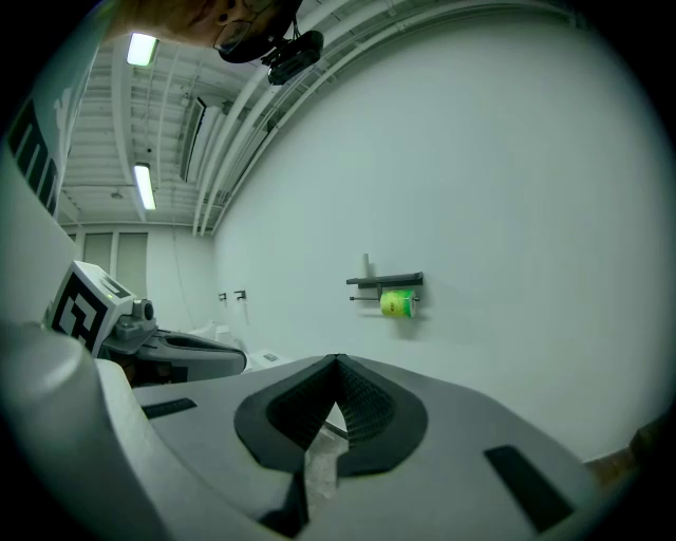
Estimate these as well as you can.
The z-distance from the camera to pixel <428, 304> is 53.3 centimetres.
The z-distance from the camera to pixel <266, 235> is 136.3 centimetres.
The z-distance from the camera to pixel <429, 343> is 52.2 centimetres.
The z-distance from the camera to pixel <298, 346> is 106.2 centimetres.
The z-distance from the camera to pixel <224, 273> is 262.2 centimetres.
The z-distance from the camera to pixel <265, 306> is 139.2 centimetres.
